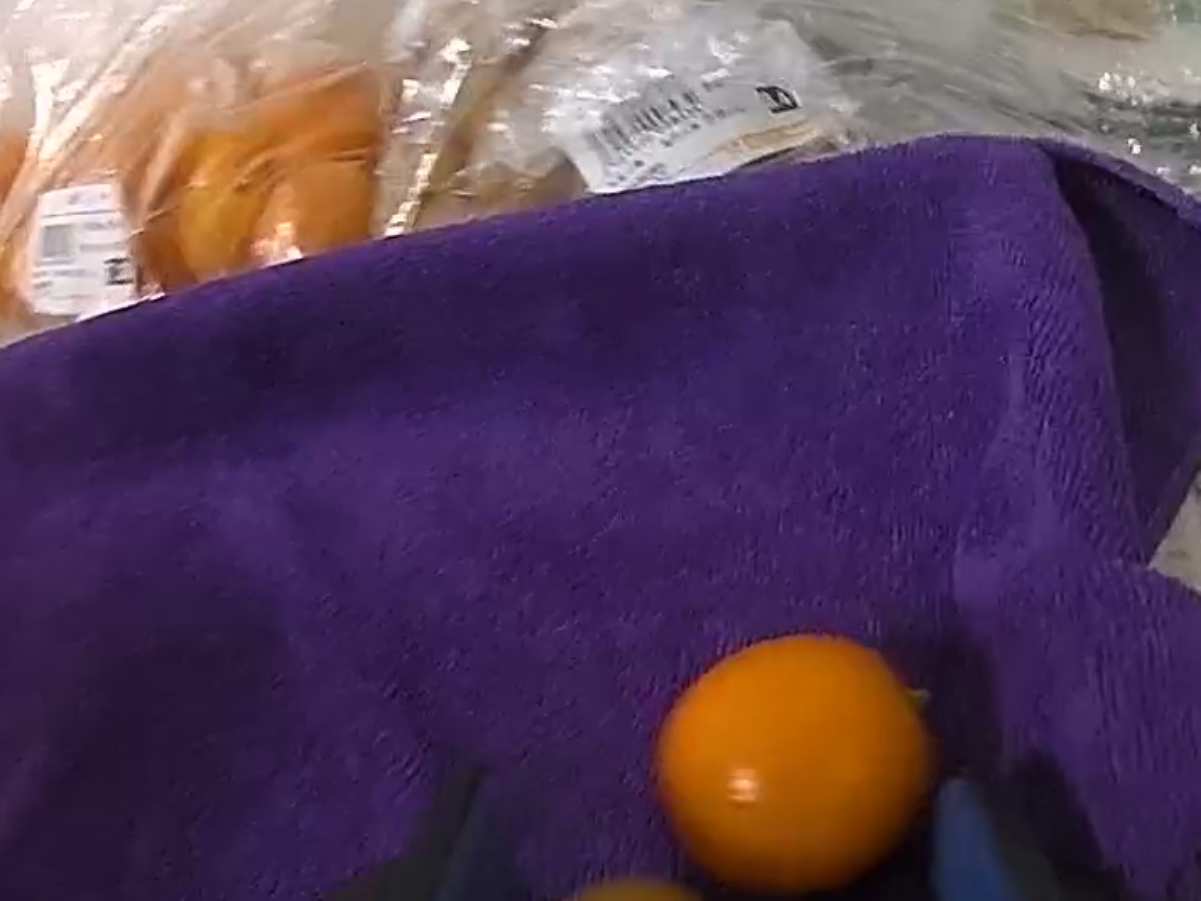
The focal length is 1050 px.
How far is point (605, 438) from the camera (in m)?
0.185
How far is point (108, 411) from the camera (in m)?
0.203
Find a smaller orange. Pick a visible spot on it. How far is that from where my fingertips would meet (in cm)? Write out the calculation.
Where the fingertips would meet: pixel (728, 817), depth ≈ 12.9 cm
Smaller orange: pixel (799, 753), depth ≈ 11.8 cm
Ahead = object depth − fingertip depth = 11.8 − 12.9 = -1.1 cm
Right of the fingertips ≈ 0.8 cm
Down from the fingertips ≈ -1.1 cm
Total distance = √(ahead² + right² + down²) = √((-1.1)² + 0.8² + (-1.1)²) = 1.7 cm
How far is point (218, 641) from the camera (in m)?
0.180
